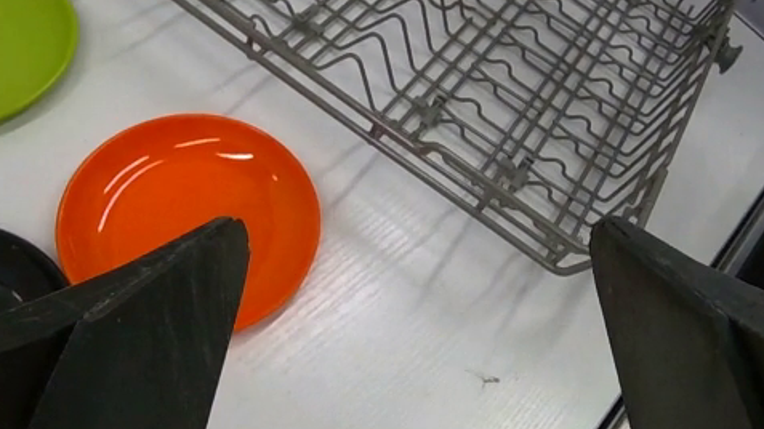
Which way must the rack @ 514,40 move to reach the orange plate @ 173,173, left or right?
left
Tell me if the rack @ 514,40 is up or down from the orange plate @ 173,173 in this photo.
up
